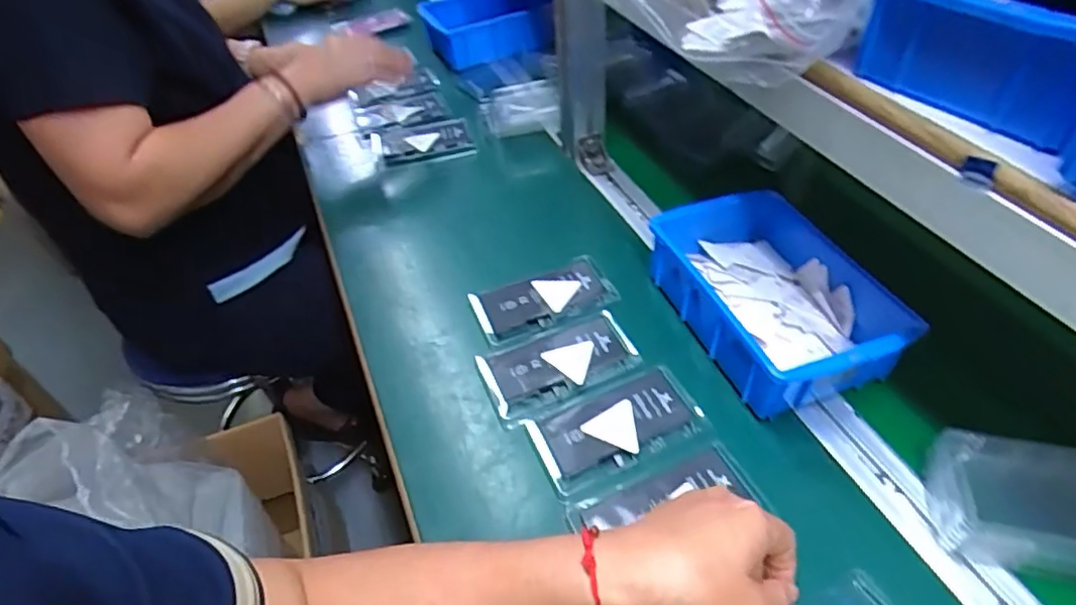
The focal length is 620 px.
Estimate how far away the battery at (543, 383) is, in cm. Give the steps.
Edge pixels: (489, 392), (630, 340)
Actual span ≈ 12.8 cm
Span in the image = √((630 − 489)² + (392 − 340)²) = 150 px
Depth = focal length × actual span / span in the image = 620 × 12.8 / 150 = 52.9 cm
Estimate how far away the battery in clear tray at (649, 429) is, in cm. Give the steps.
Edge pixels: (541, 463), (689, 397)
Actual span ≈ 12.6 cm
Span in the image = √((689 − 541)² + (463 − 397)²) = 162 px
Depth = focal length × actual span / span in the image = 620 × 12.6 / 162 = 48.2 cm
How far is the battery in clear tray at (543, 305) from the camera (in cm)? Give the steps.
Edge pixels: (478, 322), (607, 279)
Actual span ≈ 12.8 cm
Span in the image = √((607 − 478)² + (322 − 279)²) = 136 px
Depth = focal length × actual span / span in the image = 620 × 12.8 / 136 = 58.4 cm
